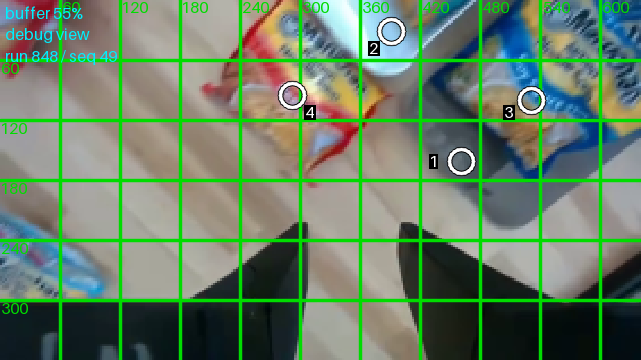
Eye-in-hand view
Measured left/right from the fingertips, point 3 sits 6 inches right.
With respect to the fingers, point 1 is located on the right.
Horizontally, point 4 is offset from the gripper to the left.
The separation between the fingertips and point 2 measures 10 inches.
